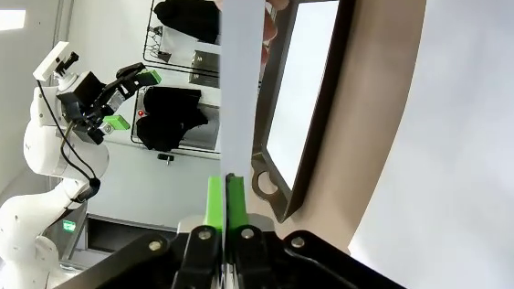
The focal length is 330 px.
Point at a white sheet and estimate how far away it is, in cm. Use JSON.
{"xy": [302, 77], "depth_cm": 54.8}
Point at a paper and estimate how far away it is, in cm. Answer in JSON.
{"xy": [436, 229], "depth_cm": 20.8}
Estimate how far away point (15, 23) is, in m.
2.804
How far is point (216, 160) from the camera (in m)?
4.489
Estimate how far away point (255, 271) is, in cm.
8.7
